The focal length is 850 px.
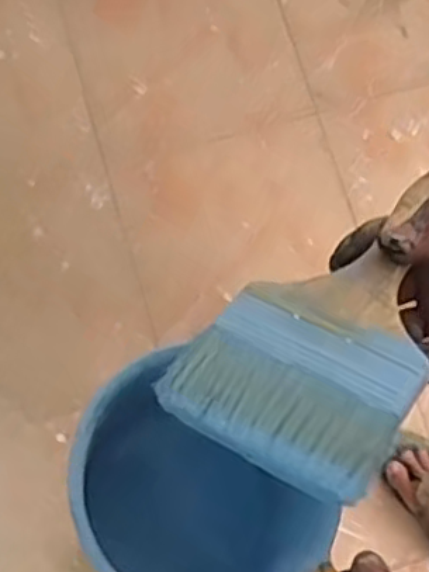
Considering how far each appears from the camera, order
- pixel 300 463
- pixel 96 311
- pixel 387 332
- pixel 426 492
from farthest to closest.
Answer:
pixel 96 311, pixel 426 492, pixel 387 332, pixel 300 463

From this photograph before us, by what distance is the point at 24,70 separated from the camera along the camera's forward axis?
1.583m

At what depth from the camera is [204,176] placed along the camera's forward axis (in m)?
1.524

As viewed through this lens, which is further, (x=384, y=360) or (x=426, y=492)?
(x=426, y=492)

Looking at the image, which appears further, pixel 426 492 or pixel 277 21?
pixel 277 21

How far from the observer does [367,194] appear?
4.946 ft

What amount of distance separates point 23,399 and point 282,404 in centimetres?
115.5

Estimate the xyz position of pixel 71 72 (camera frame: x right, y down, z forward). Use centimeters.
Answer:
(-25.9, -39.0, 156.9)

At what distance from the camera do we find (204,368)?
14.16 inches

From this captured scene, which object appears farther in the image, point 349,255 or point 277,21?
point 277,21

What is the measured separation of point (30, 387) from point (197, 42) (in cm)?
68.8

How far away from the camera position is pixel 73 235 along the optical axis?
4.910 feet

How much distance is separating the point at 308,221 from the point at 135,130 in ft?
1.160

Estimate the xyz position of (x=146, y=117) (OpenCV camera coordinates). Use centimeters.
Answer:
(-12.0, -30.4, 154.1)

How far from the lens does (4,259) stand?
1.488m

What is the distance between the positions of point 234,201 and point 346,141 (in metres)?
0.232

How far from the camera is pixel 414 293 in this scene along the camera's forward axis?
439 mm

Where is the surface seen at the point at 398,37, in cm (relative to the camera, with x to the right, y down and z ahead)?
(34.9, -46.9, 158.0)

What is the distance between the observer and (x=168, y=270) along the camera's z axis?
4.875 feet

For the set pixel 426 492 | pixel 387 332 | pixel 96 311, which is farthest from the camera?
pixel 96 311

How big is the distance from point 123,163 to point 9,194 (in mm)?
206

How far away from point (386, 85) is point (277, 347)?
1302 millimetres

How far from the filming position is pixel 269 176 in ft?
4.971
